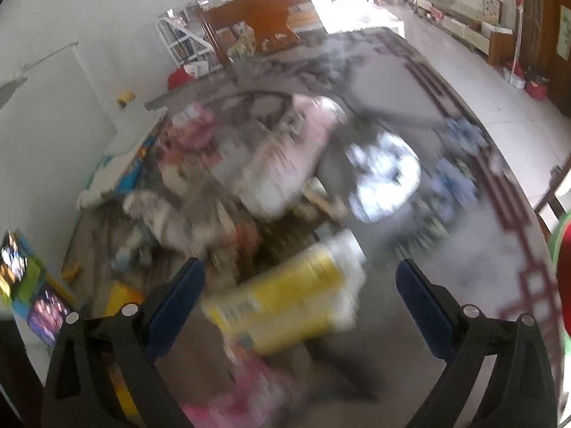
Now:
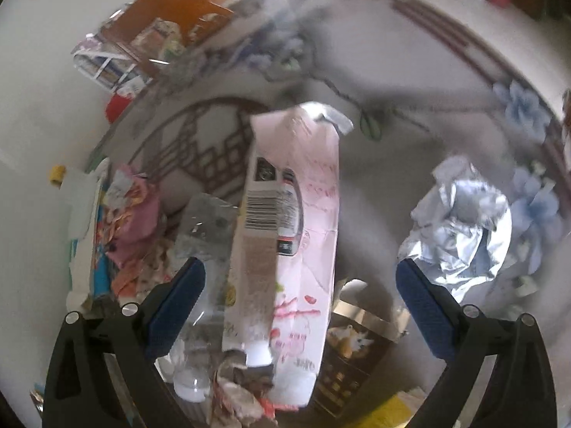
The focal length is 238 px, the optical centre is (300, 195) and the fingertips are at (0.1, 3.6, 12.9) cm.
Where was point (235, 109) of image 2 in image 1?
[282, 100]
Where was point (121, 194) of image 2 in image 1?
[188, 119]
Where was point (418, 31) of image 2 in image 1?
[414, 82]
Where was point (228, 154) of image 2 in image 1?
[269, 122]
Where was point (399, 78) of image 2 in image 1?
[386, 104]
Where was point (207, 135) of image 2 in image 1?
[257, 110]
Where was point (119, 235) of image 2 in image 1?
[178, 138]
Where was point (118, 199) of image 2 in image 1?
[183, 120]
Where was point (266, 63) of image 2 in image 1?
[311, 80]
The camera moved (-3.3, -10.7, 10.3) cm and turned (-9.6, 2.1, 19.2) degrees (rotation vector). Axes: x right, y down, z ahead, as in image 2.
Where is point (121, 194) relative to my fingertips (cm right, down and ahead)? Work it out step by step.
Same point in image 1: (188, 119)
Lens distortion: too large to triangulate
Depth by eye ≈ 20.9 cm
Right of the camera ≈ -19.7 cm
Down from the camera ≈ -0.1 cm
From the fingertips = (right, down, depth) − fingertips = (-19.7, -0.1, 20.9) − (0.1, 3.6, 12.9) = (-19.8, -3.7, 8.0) cm
Is that point where the fingertips would close? no
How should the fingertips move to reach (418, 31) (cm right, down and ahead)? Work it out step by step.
Same point in image 1: (414, 82)
Lens distortion: too large to triangulate
Depth by eye ≈ 19.1 cm
Right of the camera ≈ 13.1 cm
Down from the camera ≈ -18.1 cm
From the fingertips = (right, down, depth) − fingertips = (13.1, -18.1, 19.1) − (0.1, 3.6, 12.9) = (13.0, -21.7, 6.2) cm
Is that point where the fingertips would close? no
